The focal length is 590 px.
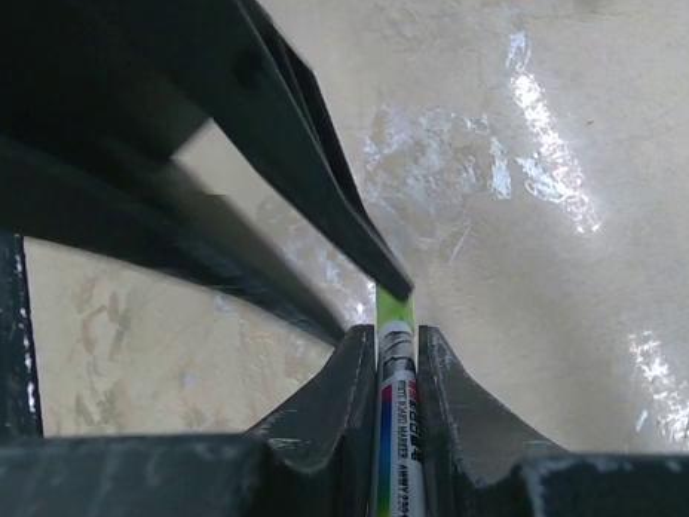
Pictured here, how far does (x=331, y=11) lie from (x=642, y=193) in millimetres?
214

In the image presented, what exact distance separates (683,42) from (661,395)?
6.55 inches

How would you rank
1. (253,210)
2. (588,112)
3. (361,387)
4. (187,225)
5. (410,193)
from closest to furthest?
(361,387) → (187,225) → (588,112) → (410,193) → (253,210)

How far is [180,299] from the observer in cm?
35.1

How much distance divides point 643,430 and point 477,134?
0.16 metres

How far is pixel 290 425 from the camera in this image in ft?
0.28

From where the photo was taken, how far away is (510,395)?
0.845ft

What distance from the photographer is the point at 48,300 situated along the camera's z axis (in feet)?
1.30

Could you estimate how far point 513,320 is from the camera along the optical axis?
0.27m

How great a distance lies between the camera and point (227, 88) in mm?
119

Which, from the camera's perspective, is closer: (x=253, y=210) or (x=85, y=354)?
(x=253, y=210)

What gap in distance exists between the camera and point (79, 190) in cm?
11.7

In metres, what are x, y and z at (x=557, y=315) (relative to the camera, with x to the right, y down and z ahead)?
(0.097, 0.026, 0.257)

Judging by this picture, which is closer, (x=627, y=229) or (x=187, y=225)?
(x=187, y=225)

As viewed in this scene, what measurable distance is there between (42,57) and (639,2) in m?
0.28

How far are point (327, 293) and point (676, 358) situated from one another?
0.17m

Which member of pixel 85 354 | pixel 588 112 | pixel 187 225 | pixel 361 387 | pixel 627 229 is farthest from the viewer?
pixel 85 354

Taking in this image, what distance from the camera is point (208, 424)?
322mm

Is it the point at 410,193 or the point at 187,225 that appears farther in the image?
the point at 410,193

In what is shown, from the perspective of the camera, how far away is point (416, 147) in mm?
309

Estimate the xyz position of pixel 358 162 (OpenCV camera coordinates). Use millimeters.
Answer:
(8, -52, 323)

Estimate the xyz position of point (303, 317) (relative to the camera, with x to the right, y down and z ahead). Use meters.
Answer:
(-0.011, 0.016, 0.161)

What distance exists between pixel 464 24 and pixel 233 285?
0.23m
